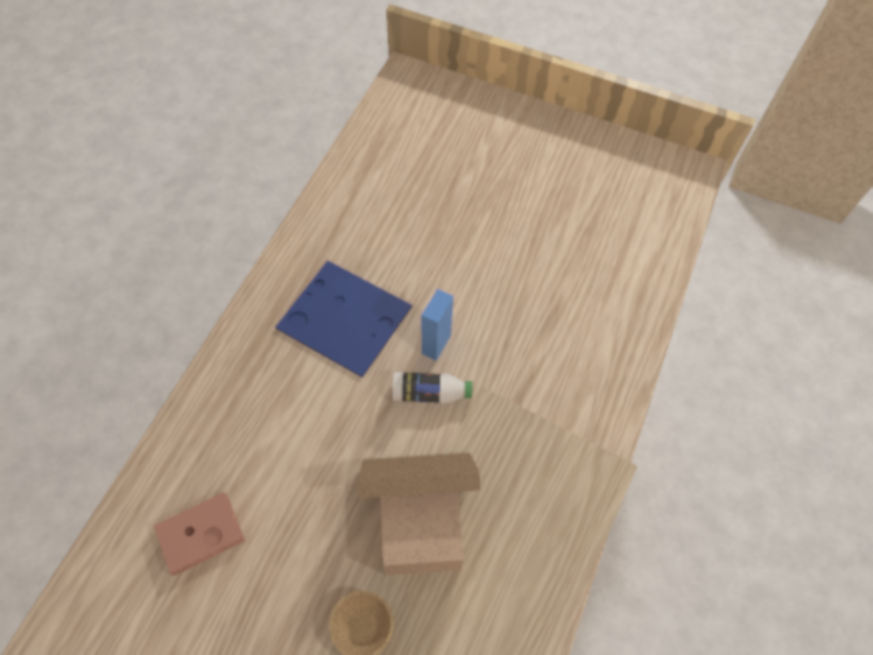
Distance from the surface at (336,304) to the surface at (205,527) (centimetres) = 43.6
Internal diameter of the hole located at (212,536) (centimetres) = 2.9
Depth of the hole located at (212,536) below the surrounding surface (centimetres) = 0.7
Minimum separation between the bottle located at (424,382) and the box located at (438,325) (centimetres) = 3.6
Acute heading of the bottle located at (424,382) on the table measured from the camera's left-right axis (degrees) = 2
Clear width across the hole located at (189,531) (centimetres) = 1.6
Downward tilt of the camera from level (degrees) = 63
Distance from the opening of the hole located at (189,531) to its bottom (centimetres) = 1.4
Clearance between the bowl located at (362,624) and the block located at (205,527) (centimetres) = 18.1
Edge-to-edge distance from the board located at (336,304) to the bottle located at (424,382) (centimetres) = 5.0
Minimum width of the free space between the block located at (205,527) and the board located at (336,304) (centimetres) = 28.1
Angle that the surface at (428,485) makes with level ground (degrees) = 29
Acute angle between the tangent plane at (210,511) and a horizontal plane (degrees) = 0
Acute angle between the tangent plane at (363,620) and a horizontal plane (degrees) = 1
